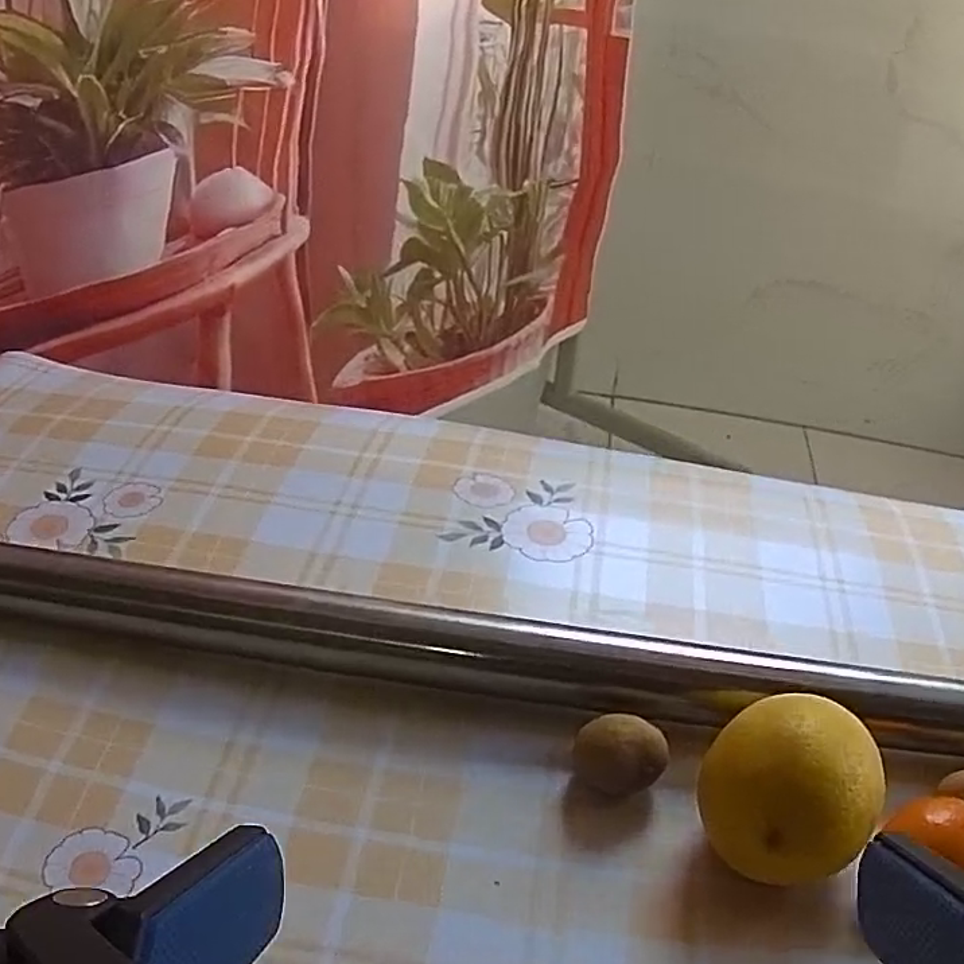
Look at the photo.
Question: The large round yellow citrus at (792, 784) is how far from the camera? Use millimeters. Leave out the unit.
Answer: 277

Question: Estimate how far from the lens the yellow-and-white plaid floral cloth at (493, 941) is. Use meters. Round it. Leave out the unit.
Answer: 0.28

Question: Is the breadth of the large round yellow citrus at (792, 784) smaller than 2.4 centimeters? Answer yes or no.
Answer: no

